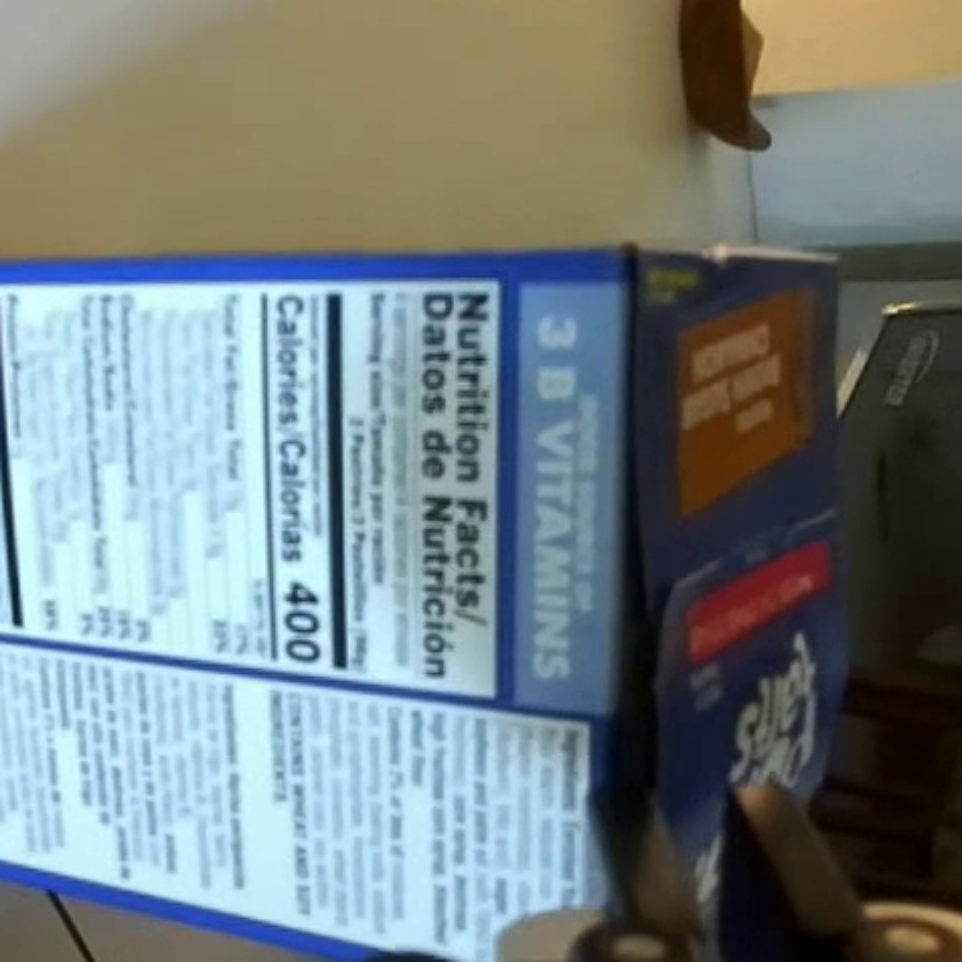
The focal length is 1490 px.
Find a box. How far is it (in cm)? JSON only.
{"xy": [205, 570], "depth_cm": 19.7}
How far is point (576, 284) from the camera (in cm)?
16.0
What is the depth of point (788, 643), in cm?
21.0
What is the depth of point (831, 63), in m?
0.56
